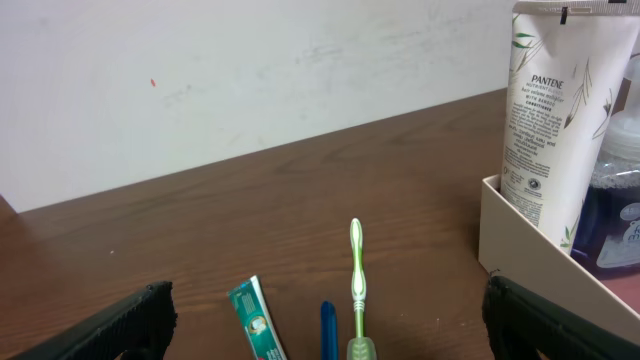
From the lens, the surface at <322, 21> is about 52.9 centimeters away.
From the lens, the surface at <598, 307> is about 16.3 centimeters away.
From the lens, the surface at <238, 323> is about 30.4 centimeters away.
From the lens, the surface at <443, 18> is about 55.0 centimeters away.
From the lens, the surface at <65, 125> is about 56.0 centimeters away.
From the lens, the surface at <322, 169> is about 51.6 centimeters away.
